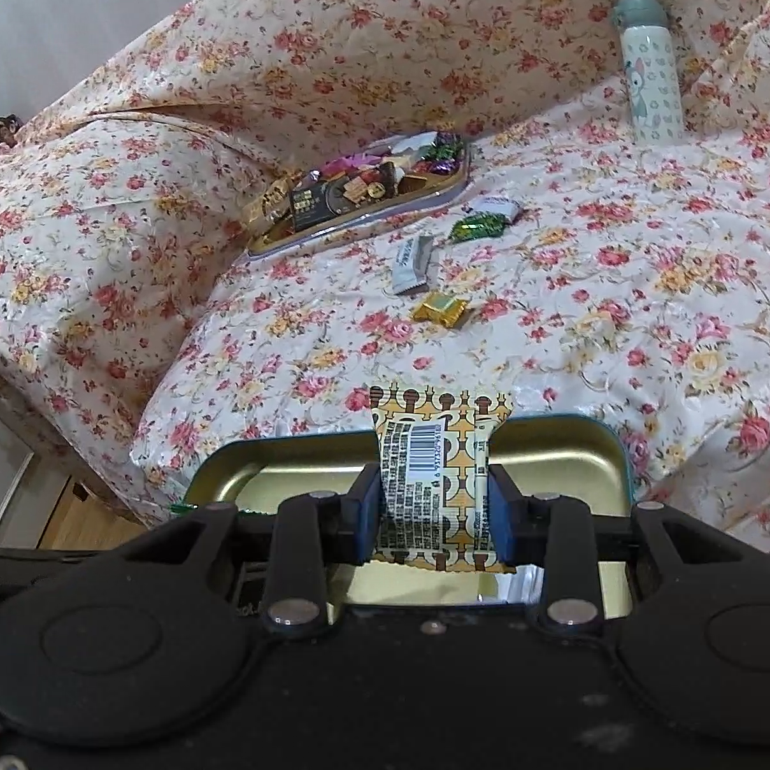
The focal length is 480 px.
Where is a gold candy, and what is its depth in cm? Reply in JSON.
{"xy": [441, 308], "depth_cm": 37.6}
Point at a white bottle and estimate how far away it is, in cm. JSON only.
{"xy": [649, 58], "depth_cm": 42.8}
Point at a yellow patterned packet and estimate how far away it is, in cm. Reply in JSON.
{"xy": [433, 435], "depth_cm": 14.3}
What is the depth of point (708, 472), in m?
0.24
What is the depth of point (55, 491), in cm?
140.0
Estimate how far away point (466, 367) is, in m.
0.34
